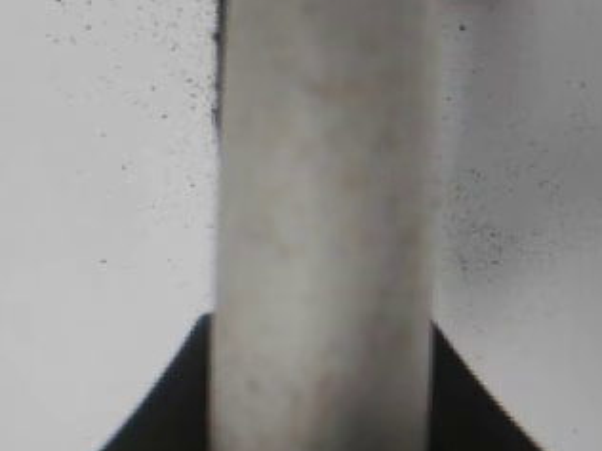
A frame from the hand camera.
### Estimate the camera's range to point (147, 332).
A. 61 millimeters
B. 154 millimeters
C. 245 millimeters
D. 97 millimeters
C.

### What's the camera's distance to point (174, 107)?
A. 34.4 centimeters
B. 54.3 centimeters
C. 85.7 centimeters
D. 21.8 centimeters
D.

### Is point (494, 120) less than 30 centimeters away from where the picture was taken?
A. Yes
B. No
A.

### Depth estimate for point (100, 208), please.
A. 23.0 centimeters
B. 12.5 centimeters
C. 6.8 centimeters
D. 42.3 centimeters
A.

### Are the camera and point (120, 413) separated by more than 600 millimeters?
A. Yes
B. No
B.

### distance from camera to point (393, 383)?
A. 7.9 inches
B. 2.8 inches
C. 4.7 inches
B.

